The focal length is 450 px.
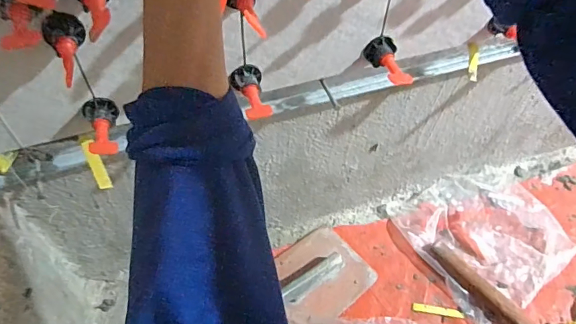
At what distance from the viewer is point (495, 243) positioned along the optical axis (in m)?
0.798

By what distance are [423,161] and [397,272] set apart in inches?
7.59

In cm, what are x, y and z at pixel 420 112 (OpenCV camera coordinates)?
(19.0, -6.9, 66.5)

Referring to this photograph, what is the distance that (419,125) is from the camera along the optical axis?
68.8cm

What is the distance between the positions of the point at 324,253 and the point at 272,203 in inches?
5.60

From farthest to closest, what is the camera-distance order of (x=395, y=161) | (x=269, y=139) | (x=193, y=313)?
(x=395, y=161)
(x=269, y=139)
(x=193, y=313)

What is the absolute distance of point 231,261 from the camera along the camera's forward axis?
26.1 centimetres

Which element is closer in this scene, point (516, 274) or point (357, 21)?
point (357, 21)

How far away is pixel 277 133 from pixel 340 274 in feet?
0.956

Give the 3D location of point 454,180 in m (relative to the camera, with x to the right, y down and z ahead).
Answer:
(0.308, 0.038, 0.854)

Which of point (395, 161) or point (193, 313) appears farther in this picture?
point (395, 161)

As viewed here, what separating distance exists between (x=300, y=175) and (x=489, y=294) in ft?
1.177

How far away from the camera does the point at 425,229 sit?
0.801 meters

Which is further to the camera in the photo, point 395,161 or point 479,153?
point 479,153

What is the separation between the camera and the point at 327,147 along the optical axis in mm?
655

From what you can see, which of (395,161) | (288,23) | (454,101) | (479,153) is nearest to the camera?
(288,23)

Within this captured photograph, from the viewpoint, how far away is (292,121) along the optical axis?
0.585 metres

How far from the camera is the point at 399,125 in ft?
2.204

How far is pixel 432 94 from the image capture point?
639 millimetres

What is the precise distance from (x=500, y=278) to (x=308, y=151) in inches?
15.94

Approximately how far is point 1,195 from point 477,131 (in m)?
0.703

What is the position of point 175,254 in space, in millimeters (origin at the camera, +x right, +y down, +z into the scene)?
(-65, 54, 253)

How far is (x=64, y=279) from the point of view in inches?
23.53
